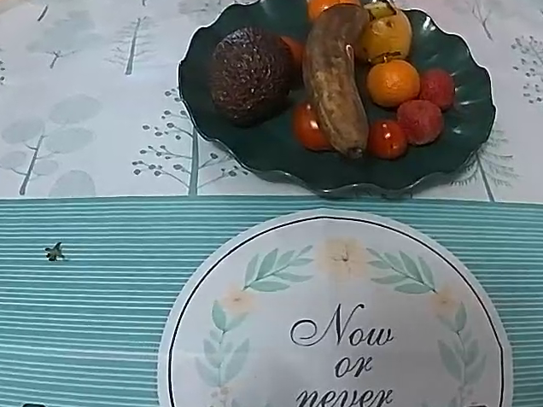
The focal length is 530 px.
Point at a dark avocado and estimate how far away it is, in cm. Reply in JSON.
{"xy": [250, 77], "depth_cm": 33.7}
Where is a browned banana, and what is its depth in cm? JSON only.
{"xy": [335, 85], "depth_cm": 31.0}
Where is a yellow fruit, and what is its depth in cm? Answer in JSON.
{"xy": [385, 30], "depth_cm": 37.2}
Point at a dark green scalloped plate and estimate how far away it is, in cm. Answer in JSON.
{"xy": [466, 136], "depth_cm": 34.7}
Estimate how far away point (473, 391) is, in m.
0.275
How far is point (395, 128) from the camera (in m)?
0.339
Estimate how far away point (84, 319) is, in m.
0.307
